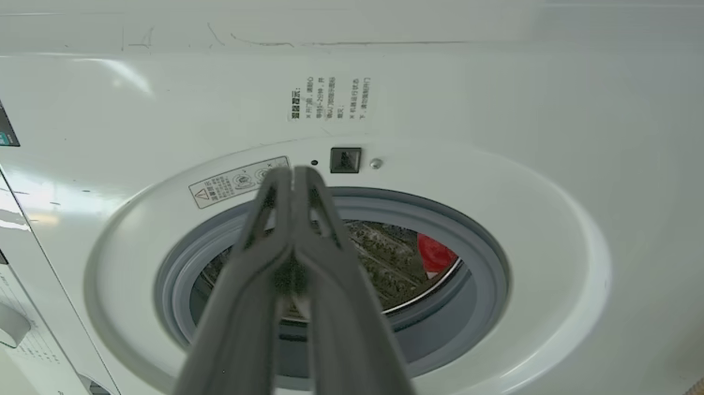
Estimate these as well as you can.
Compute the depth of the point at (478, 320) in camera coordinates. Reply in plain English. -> Approximately 51.1 centimetres.
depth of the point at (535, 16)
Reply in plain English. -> Close to 29.8 centimetres.
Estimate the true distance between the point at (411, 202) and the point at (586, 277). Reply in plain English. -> About 19.9 centimetres apart.
